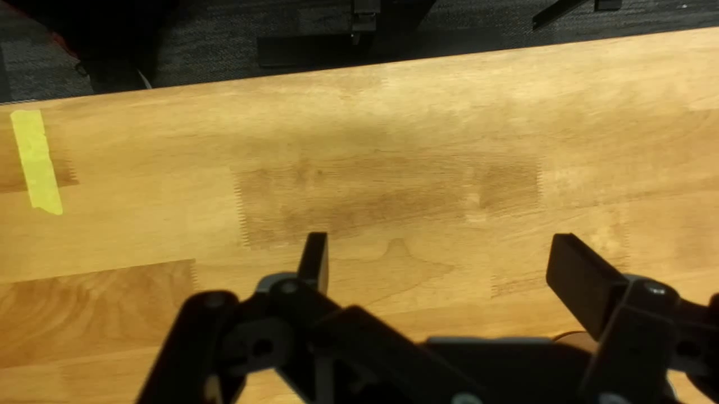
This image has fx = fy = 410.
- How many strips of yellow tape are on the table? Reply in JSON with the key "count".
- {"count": 1}
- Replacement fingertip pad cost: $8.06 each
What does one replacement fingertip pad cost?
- A replacement fingertip pad costs $8.06.
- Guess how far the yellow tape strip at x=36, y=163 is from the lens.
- 13.8 in.
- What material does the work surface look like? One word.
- Wood
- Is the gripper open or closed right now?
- The gripper is open.
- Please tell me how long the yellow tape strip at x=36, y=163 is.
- 3.5 in.
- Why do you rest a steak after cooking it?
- Resting lets the juices settle back into the meat so fewer run out when you cut it.
